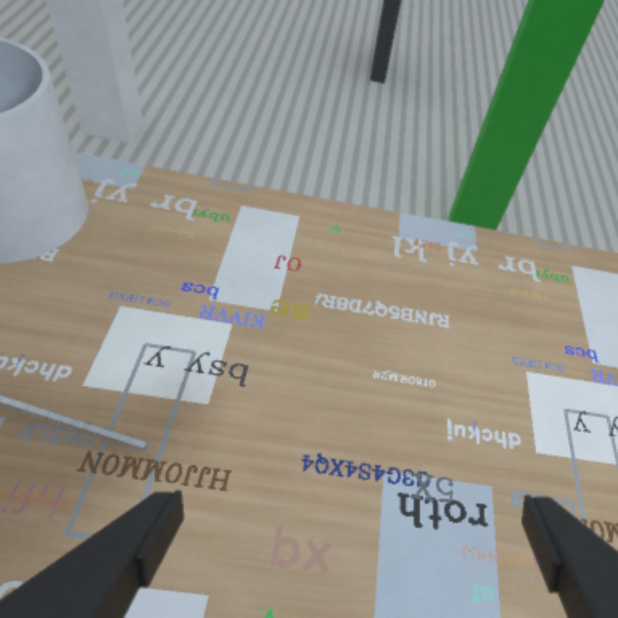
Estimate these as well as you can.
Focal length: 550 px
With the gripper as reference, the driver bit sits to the left.
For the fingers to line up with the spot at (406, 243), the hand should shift 0.026 m right.
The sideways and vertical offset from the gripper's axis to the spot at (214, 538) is 0.063 m left and 0.085 m down.
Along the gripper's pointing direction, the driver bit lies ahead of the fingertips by 0.125 m.
